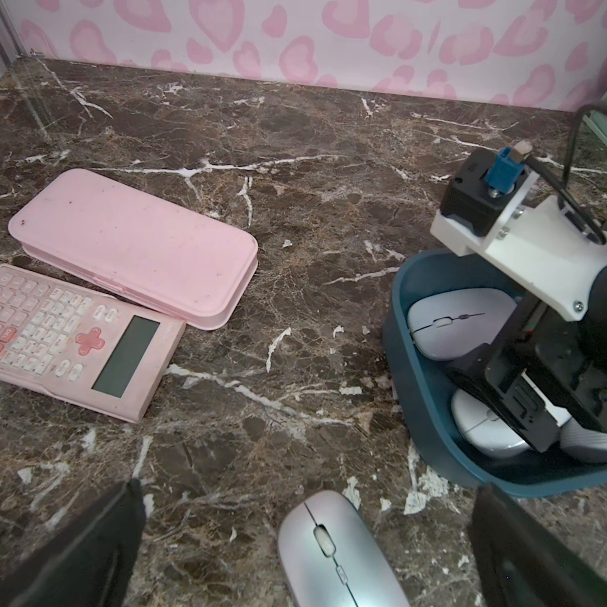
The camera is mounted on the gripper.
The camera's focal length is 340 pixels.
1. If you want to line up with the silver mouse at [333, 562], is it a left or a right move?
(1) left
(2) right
(2)
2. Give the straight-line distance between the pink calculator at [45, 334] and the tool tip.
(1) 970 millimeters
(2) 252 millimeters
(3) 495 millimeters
(2)
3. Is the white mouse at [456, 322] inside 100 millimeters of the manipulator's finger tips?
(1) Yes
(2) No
(2)
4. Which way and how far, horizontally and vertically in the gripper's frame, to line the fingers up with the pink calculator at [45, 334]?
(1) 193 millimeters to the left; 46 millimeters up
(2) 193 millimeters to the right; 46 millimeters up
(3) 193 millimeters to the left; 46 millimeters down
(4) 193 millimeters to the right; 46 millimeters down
(3)
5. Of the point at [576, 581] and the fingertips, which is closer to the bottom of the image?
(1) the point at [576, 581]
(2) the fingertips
(1)
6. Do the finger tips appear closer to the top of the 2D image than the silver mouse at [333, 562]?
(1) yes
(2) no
(1)
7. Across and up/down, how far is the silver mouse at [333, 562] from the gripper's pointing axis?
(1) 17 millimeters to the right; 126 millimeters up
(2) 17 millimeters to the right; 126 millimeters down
(2)
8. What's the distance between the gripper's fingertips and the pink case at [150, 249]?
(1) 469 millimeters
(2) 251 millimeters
(2)
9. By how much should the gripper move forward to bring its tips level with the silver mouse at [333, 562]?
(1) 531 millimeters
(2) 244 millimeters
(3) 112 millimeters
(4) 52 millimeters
(4)
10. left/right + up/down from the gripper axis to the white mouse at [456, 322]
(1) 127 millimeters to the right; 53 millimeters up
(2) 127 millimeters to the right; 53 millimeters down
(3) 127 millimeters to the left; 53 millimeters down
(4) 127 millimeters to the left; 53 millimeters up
(2)
